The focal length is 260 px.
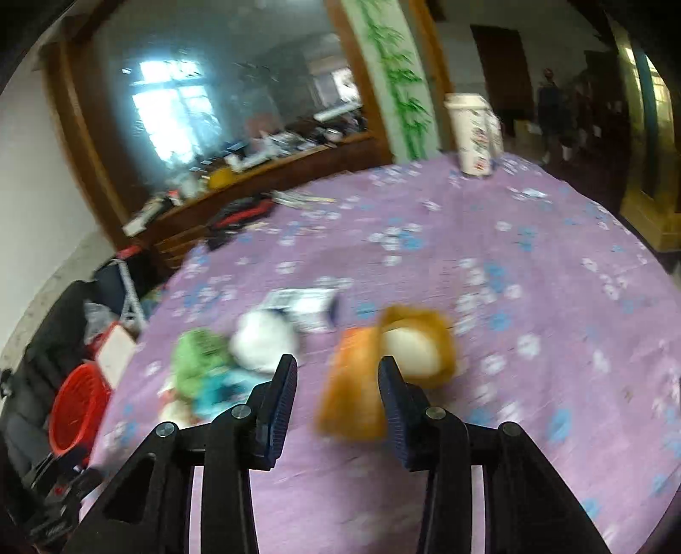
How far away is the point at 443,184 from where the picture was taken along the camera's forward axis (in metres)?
0.475

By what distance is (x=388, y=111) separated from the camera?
76.0 centimetres

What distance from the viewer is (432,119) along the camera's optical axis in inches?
29.75

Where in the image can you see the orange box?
(353, 392)

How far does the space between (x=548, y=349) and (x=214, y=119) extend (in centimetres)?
118.1

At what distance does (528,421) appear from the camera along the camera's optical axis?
0.469ft

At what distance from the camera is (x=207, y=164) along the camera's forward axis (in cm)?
88.5

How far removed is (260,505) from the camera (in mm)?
157

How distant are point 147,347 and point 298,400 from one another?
322 millimetres

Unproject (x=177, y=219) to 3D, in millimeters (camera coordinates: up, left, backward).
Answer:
(315, 664, -921)

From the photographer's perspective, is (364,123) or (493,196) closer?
(493,196)

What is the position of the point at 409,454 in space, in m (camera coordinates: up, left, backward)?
(-0.046, -0.021, -0.063)

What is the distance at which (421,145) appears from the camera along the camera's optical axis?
2.752 feet

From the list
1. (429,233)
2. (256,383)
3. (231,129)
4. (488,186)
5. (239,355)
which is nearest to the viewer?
(256,383)

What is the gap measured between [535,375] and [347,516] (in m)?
0.188

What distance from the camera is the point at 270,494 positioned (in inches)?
6.44

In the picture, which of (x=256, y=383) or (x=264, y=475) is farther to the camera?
(x=256, y=383)

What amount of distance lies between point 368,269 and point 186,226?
92.9 centimetres
